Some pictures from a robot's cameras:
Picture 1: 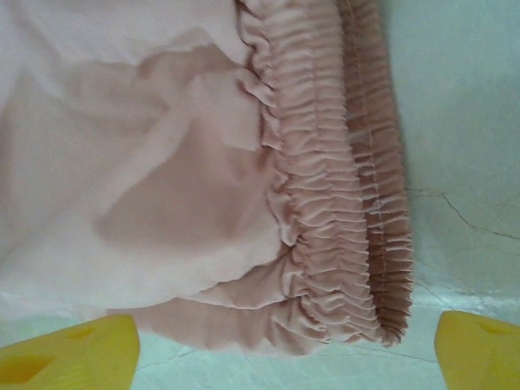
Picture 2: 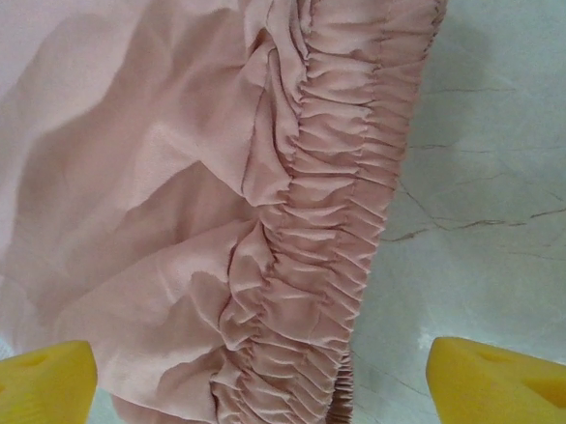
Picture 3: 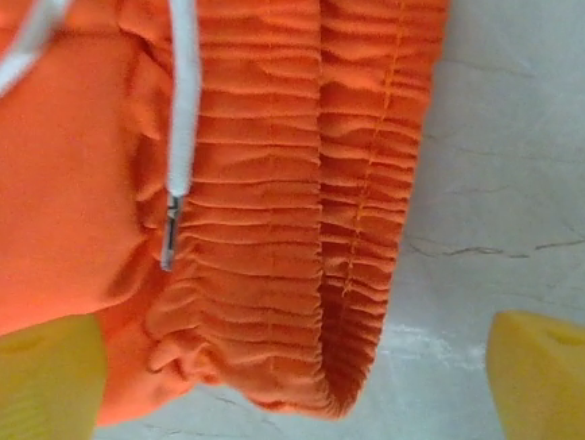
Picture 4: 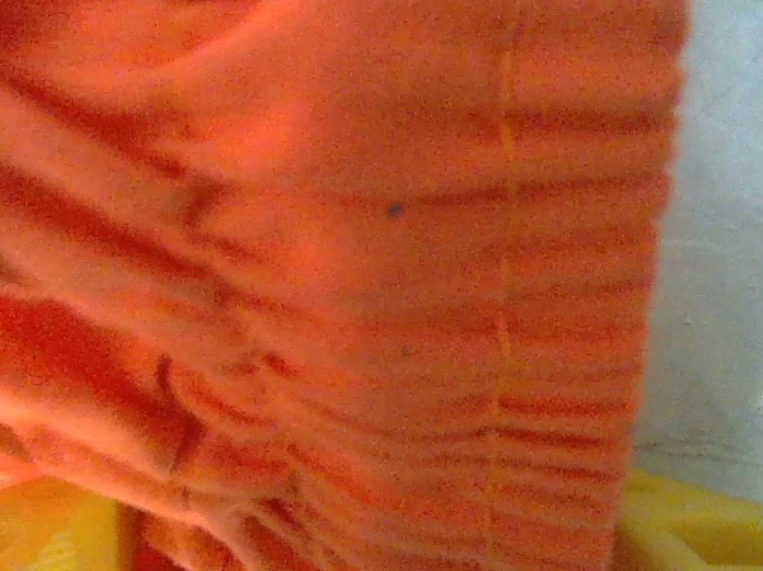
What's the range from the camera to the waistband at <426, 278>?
57mm
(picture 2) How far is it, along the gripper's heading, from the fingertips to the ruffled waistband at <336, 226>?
24mm
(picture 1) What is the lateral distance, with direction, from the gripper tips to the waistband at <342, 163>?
Right: 19mm
